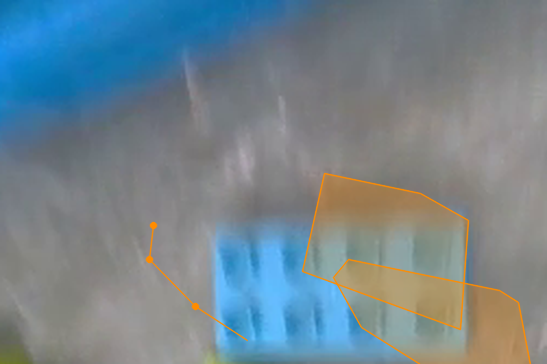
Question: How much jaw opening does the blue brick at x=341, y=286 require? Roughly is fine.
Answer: Roughly 0.03 meters.

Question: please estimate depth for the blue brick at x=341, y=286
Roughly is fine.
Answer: It's about 0.21 meters away.

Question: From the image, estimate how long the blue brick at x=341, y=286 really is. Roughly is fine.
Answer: Best guess, 0.06 meters.

